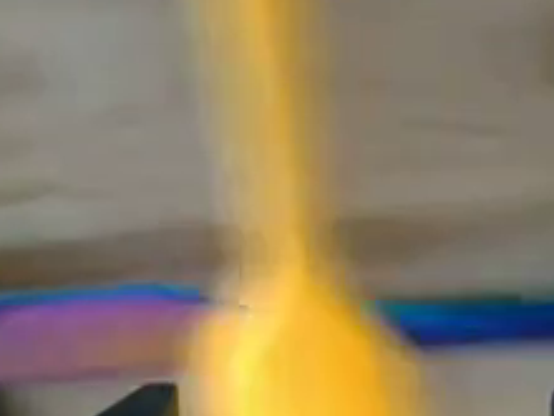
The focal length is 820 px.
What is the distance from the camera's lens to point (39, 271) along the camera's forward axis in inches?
6.92

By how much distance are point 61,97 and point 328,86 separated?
0.051 m

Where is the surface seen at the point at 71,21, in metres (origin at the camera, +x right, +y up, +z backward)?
(-0.037, 0.033, -0.152)

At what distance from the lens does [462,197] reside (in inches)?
6.21

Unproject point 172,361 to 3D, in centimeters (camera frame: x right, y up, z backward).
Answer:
(-2.1, -3.1, -16.2)

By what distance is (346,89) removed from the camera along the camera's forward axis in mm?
152

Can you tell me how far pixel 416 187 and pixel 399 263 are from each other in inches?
0.67

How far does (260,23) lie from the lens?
126 mm

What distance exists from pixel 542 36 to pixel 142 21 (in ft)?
0.231

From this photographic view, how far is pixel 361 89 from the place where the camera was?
5.95 inches

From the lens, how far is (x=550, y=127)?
15.0 centimetres

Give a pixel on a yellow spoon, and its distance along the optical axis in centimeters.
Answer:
(293,414), 15.2 centimeters

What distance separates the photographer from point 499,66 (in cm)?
14.7

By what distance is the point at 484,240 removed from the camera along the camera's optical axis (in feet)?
0.529
